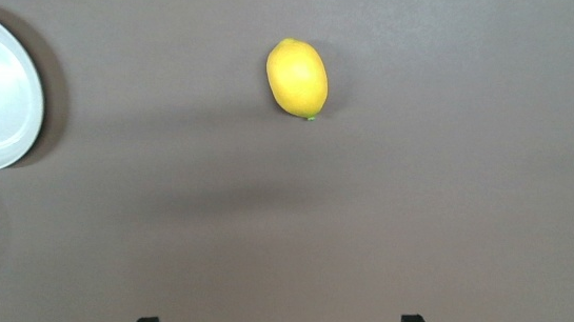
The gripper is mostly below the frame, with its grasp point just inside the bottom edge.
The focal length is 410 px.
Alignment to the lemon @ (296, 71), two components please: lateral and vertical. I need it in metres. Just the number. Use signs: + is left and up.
(+0.000, +0.135)
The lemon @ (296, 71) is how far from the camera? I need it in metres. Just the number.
0.428
